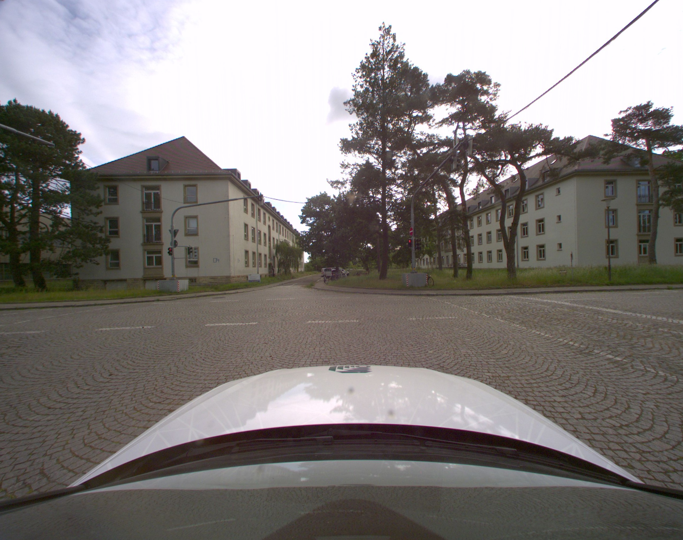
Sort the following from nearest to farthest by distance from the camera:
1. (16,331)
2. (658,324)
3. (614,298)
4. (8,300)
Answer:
(658,324)
(16,331)
(614,298)
(8,300)

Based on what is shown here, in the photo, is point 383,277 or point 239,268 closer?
point 383,277

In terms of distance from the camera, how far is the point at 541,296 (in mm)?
12320

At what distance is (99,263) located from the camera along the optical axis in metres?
27.7

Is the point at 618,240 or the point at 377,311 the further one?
the point at 618,240

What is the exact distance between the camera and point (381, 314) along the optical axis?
332 inches

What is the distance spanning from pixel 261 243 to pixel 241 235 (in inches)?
335

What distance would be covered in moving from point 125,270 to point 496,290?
35.2 meters

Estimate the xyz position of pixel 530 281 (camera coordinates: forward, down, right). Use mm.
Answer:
(16645, 871, 12010)

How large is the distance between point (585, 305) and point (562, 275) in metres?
9.69

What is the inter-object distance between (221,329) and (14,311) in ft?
45.6

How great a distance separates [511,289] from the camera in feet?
50.3

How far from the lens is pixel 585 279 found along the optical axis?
16.7m

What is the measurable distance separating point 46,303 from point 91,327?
1217cm

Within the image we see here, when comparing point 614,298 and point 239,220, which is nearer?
point 614,298

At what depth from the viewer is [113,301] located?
15.6 meters

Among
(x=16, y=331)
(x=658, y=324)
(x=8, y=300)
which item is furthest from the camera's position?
(x=8, y=300)

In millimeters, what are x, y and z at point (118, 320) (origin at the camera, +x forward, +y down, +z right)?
(8650, 1729, -7705)

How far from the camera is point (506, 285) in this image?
16195 millimetres

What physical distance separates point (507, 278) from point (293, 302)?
14.6 meters

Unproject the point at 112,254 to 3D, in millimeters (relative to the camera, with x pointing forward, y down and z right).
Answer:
(28464, -1588, -26058)

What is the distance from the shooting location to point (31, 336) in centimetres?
683

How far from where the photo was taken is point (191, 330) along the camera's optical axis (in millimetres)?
6858
